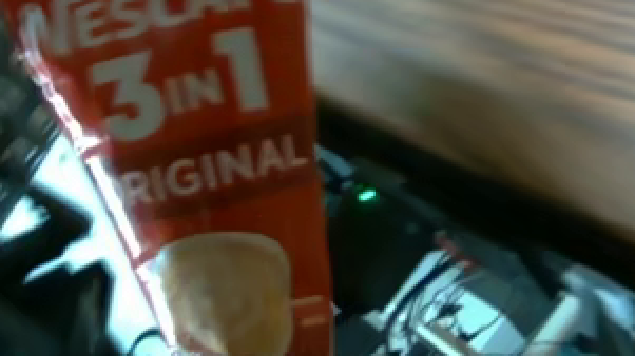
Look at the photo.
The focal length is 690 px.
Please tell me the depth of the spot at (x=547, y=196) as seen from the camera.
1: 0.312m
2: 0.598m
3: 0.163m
1: 0.312m
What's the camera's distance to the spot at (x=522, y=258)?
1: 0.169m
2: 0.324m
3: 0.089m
2: 0.324m
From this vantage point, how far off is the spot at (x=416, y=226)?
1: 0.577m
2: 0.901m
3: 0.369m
3: 0.369m
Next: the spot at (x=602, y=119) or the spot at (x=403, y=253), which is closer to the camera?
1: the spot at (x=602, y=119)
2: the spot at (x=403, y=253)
1: the spot at (x=602, y=119)
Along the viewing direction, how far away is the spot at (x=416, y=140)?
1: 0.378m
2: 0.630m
1: 0.378m
